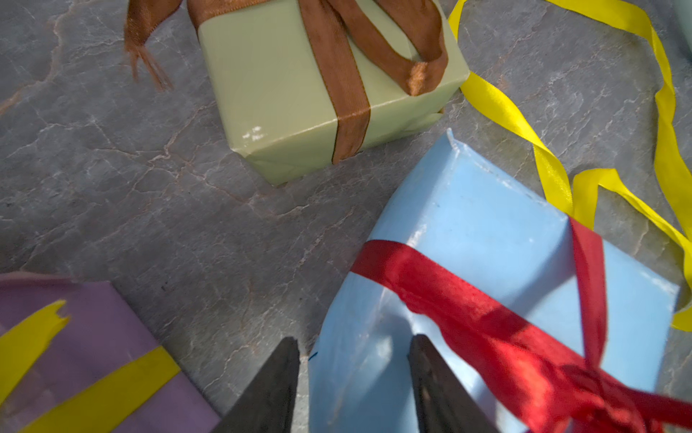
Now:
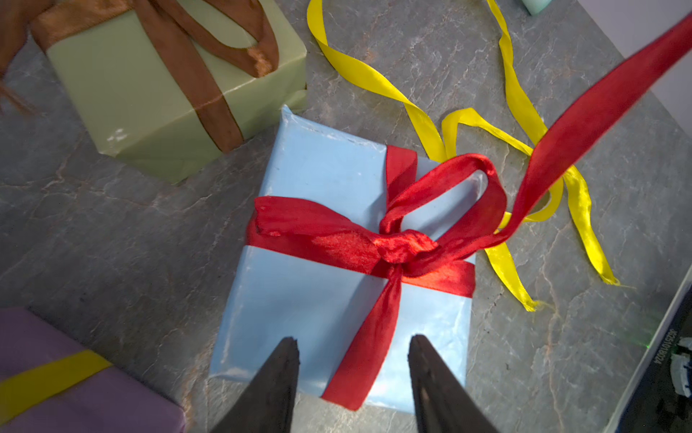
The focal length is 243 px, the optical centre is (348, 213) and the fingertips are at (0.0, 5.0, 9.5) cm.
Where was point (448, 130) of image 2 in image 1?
[584, 190]
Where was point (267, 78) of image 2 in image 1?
[419, 97]
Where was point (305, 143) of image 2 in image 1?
[473, 183]
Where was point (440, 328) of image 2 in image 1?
out of view
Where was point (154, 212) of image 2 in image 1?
[248, 211]
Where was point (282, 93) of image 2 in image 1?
[421, 114]
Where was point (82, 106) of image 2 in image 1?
[224, 92]
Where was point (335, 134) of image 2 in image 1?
[512, 182]
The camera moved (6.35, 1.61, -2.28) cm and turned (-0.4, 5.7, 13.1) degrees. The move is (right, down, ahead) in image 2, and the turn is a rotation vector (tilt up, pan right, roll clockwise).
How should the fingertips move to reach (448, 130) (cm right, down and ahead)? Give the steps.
Match in image 1: (584, 190)
Lens distortion: small
Without the rotation = (584, 190) rotated by (0.4, -5.7, -13.1) degrees = (531, 144)
Shift in x = 531 - 448 = 83 px
Pixels from centre = 531 - 348 = 183 px
Depth = (focal length * move right - pixels from centre * move ahead) / shift = (243 * 6.35 - 183 * (-2.28)) / 83 = (1543.05 - (-417.24)) / 83 = 1960.29 / 83 = 23.6 cm
Right of the camera ~ 9.7 cm
Down from the camera ~ -7.6 cm
Offset = (right, down, depth) - fingertips = (9.7, -7.6, 23.6) - (0.0, 5.0, 9.5) = (9.7, -12.6, 14.1) cm
Would closing now pinch that exact spot? no
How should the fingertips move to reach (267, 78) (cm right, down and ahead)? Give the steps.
Match in image 1: (419, 97)
Lens distortion: small
Without the rotation = (419, 97) rotated by (0.4, -5.7, -13.1) degrees = (366, 87)
Shift in x = 366 - 267 = 99 px
Pixels from centre = 366 - 348 = 18 px
Depth = (focal length * move right - pixels from centre * move ahead) / shift = (243 * 6.35 - 18 * (-2.28)) / 99 = (1543.05 - (-41.04)) / 99 = 1584.09 / 99 = 16.0 cm
Right of the camera ~ -5.4 cm
Down from the camera ~ -8.3 cm
Offset = (right, down, depth) - fingertips = (-5.4, -8.3, 16.0) - (0.0, 5.0, 9.5) = (-5.4, -13.3, 6.5) cm
Would closing now pinch that exact spot? no
